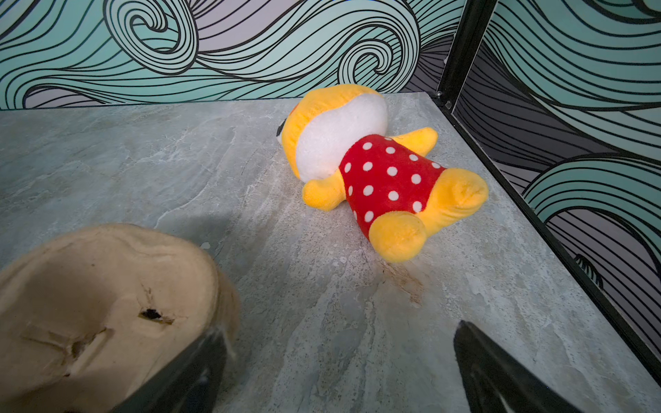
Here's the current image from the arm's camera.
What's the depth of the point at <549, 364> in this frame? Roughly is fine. 16 centimetres.
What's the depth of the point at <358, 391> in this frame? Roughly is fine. 15 centimetres.
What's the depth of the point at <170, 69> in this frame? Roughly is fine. 36 centimetres.
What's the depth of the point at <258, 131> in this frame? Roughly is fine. 32 centimetres.
